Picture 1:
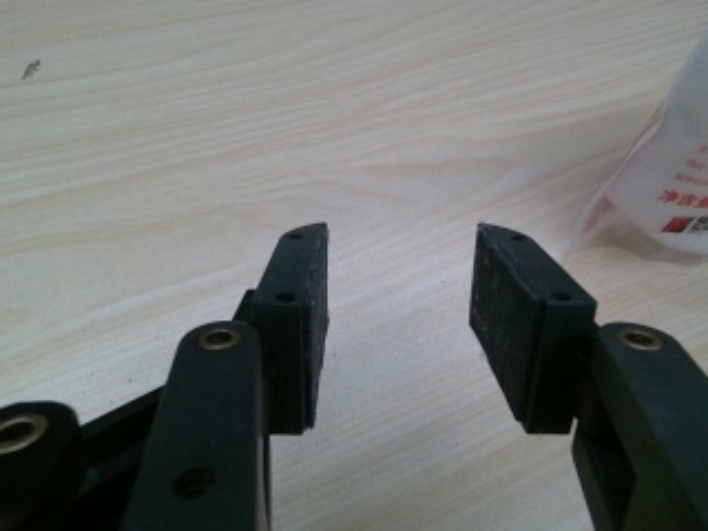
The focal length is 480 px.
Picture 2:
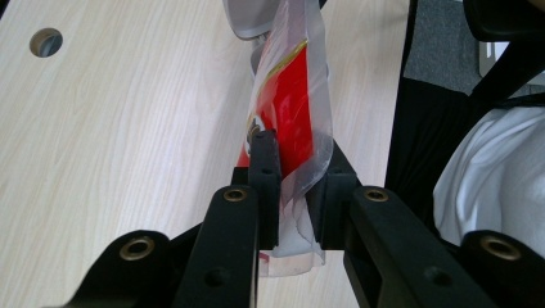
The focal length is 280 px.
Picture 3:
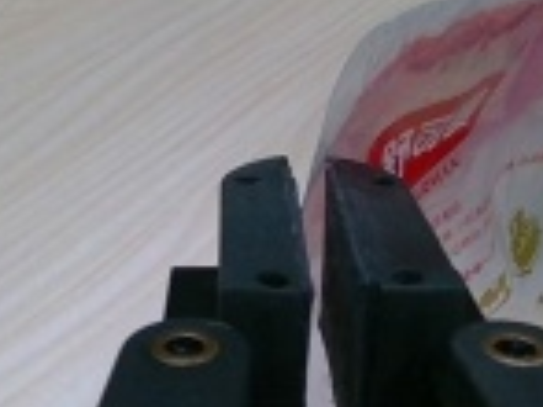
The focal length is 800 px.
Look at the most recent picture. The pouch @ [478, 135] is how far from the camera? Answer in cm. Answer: Around 13.4 centimeters
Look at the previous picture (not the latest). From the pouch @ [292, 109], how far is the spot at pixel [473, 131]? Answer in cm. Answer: Around 43.7 centimeters
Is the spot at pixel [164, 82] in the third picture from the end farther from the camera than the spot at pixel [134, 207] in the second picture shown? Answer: No
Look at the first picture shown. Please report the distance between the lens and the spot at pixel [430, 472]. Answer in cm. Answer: Around 13.6 centimeters
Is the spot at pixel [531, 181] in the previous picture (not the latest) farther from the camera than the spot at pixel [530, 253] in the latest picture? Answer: Yes
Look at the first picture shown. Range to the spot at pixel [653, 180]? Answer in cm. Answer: Around 15.1 centimeters
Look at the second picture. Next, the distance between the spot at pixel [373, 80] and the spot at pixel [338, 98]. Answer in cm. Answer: Around 5.7 centimeters
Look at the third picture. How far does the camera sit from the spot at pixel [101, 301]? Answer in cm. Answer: Around 30.1 centimeters
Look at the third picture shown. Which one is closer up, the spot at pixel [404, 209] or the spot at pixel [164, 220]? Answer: The spot at pixel [404, 209]
